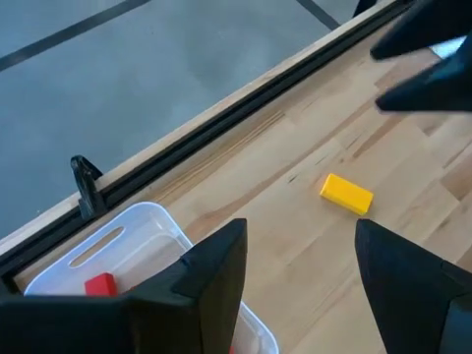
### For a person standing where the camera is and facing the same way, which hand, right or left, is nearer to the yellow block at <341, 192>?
right

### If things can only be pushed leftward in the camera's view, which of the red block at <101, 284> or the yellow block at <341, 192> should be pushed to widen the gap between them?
the red block

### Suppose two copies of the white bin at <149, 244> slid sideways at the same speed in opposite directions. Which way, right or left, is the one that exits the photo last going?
right

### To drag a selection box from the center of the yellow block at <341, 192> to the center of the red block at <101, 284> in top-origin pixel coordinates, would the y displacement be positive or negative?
positive

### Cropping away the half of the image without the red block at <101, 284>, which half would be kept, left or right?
left

